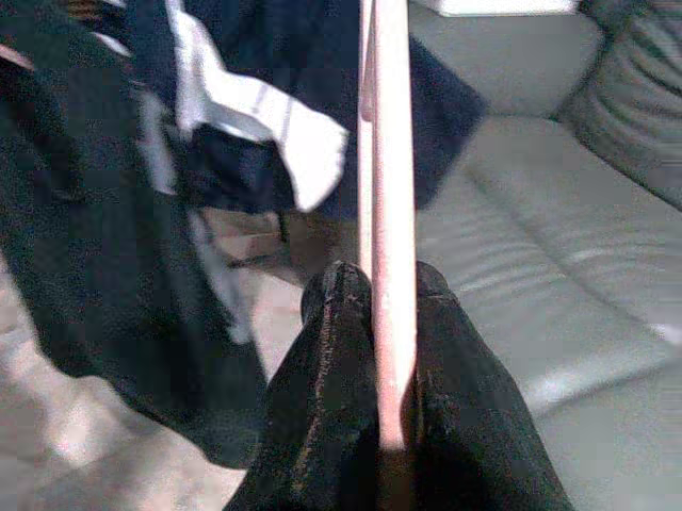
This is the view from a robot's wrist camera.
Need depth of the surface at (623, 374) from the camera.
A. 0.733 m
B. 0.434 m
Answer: B.
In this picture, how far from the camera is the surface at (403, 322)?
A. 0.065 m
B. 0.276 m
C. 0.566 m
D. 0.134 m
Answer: A.
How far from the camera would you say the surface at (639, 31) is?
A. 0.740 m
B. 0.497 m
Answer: A.
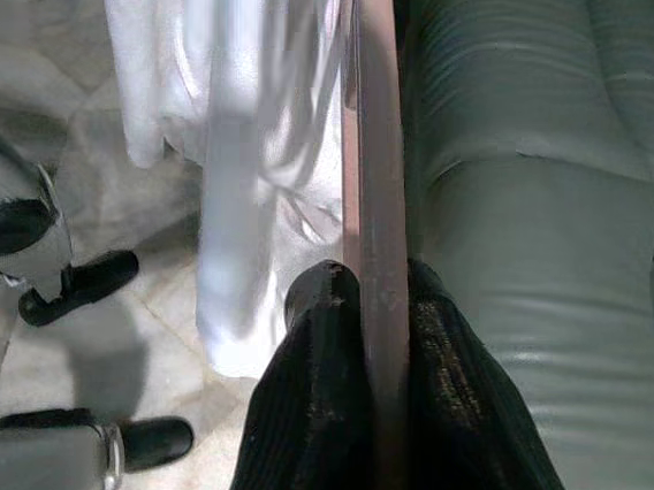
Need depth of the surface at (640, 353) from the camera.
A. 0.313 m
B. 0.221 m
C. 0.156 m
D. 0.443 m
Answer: D.
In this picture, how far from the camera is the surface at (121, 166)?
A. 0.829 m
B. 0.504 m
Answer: A.
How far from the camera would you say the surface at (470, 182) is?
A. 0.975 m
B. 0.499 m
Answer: B.
